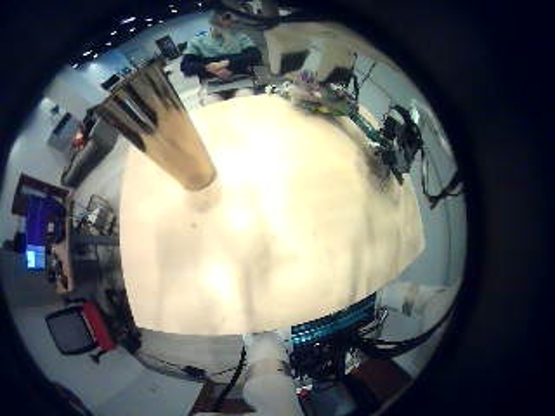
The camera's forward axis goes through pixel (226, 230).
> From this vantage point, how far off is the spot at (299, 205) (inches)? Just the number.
11.1
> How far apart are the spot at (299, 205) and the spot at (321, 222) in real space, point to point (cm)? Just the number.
7.0
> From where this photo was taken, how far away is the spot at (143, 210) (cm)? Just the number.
35.4
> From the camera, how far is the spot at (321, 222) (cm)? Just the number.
26.9
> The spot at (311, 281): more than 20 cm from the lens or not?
yes
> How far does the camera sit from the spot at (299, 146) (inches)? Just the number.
11.8
